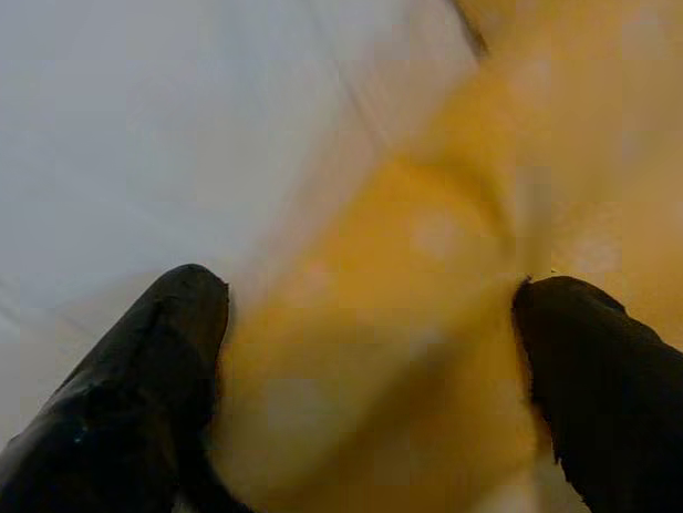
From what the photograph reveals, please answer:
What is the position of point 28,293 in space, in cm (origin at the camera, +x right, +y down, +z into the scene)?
(-6.7, 0.8, 9.4)

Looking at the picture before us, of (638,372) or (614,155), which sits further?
(614,155)

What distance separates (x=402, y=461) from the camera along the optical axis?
88 millimetres

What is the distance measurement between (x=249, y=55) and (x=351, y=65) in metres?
0.030

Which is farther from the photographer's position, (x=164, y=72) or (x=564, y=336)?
(x=164, y=72)

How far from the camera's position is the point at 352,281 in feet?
0.284

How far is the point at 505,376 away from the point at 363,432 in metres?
0.032

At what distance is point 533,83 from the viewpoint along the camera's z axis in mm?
92

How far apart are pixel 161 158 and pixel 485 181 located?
7.5 centimetres

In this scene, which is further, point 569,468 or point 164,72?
point 164,72

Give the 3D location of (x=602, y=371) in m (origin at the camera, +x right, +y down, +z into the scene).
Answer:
(0.042, 0.019, 0.073)

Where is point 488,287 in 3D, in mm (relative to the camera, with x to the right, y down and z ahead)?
(31, 6, 94)

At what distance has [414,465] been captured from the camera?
8.8cm

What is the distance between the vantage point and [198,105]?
0.370 ft

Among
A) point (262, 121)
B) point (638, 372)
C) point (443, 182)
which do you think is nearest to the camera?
point (638, 372)

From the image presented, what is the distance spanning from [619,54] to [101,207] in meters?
0.119

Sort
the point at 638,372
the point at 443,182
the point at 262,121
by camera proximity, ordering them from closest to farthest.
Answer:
1. the point at 638,372
2. the point at 443,182
3. the point at 262,121

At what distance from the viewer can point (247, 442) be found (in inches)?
3.21

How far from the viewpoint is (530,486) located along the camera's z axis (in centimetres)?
8.8

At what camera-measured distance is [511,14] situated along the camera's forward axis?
9.8cm

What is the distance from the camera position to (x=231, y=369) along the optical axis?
87mm

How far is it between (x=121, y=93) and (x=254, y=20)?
4.6 cm

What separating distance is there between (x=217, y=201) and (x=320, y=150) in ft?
0.101
